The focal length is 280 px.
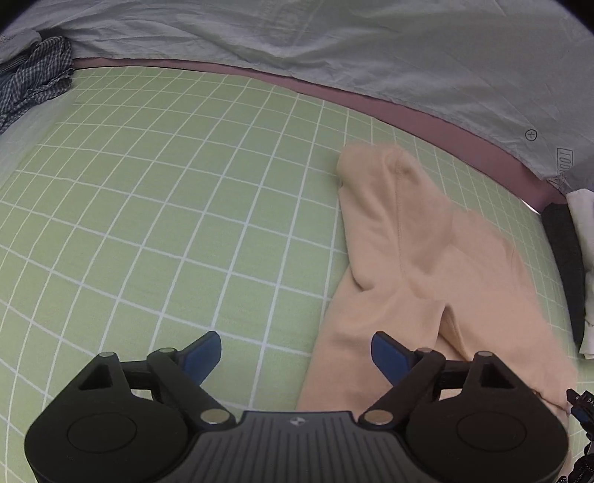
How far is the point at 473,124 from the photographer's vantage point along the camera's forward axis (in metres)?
0.346

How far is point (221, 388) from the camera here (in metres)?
0.169

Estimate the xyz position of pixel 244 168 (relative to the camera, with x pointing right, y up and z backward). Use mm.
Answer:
(-51, 102, -256)

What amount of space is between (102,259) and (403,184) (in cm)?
27.1

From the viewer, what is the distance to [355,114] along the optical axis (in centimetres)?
35.4

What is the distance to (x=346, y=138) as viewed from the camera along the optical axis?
0.320 meters

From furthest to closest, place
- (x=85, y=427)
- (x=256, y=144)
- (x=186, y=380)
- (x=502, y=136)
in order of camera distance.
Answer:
(x=502, y=136) → (x=256, y=144) → (x=186, y=380) → (x=85, y=427)

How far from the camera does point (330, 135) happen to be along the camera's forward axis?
1.032 ft

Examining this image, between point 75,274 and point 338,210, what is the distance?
0.243m

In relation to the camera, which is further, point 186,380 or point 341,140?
point 341,140

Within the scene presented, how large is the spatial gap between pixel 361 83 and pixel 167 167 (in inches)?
11.81

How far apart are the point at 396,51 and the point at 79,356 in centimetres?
50.1

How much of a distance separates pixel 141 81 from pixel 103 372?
42.6 cm

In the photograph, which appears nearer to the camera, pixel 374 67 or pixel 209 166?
pixel 209 166

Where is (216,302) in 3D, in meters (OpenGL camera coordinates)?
(-0.058, -0.022, -0.194)

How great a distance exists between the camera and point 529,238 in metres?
0.361

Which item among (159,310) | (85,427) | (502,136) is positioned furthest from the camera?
(502,136)

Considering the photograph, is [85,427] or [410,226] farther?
[410,226]

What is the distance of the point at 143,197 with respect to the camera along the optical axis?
21.5 centimetres

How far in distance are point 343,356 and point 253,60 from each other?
1.343ft

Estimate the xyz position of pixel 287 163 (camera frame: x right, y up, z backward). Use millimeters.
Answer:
(-9, 112, -272)

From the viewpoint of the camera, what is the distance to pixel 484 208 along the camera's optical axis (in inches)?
13.56

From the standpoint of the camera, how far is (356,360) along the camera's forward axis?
0.181m
